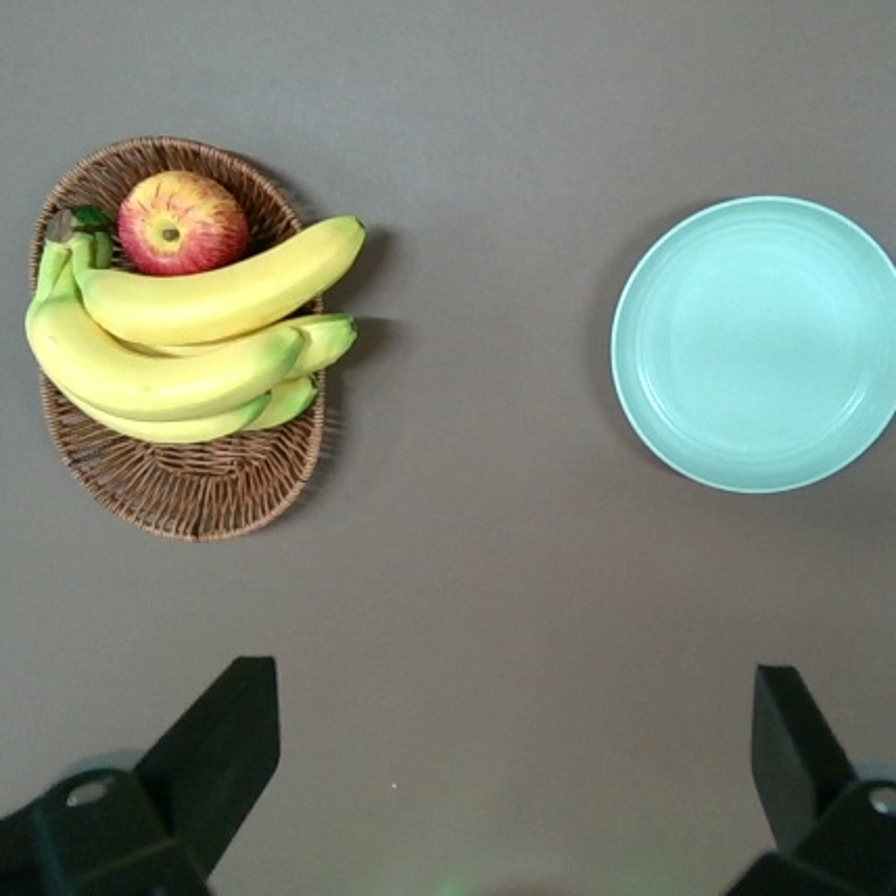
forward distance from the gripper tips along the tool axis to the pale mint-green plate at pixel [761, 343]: 15.7 inches
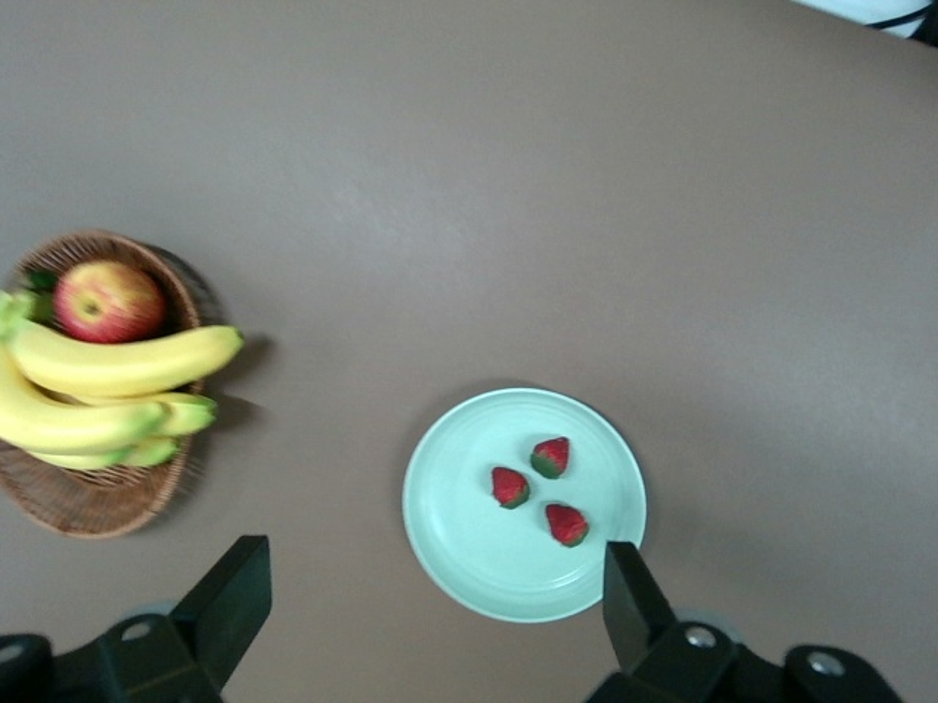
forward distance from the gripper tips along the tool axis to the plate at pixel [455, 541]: 12.6 inches
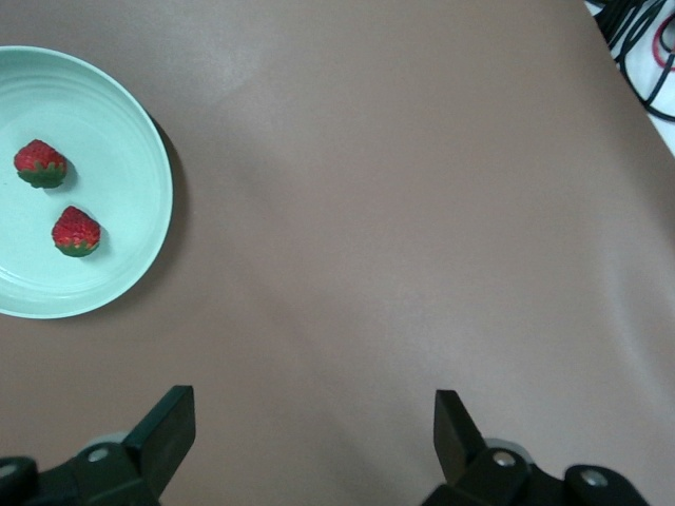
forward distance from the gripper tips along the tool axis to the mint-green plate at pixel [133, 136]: 6.6 inches
